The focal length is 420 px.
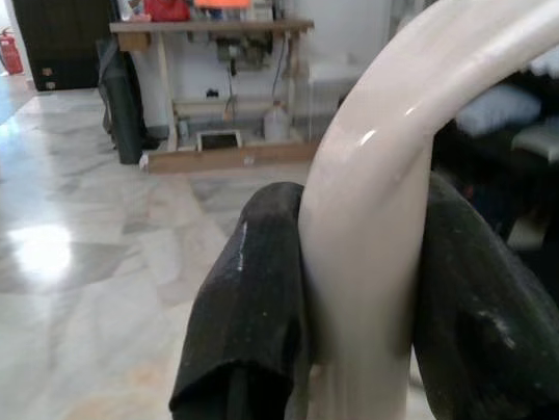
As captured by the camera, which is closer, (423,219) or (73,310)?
(423,219)

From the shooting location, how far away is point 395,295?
2.71 inches

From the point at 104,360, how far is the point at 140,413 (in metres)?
0.194

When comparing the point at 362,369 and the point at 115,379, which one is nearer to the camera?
the point at 362,369

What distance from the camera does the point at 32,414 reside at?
0.961 metres

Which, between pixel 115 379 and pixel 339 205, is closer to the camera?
pixel 339 205

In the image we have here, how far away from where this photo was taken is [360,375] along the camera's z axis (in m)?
0.075

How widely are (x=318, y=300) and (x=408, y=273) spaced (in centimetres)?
1.6

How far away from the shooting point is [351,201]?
2.42 inches

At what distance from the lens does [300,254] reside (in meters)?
0.073

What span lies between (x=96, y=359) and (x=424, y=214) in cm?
118.7

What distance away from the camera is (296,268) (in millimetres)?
70

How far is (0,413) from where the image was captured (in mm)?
968

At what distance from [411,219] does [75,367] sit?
1.192 m

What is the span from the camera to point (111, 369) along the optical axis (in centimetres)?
105.4

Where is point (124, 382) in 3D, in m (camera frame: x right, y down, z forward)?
(-0.368, 0.407, 1.022)

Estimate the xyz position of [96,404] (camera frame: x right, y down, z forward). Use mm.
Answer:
(-413, 439, 975)

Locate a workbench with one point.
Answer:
(207,29)
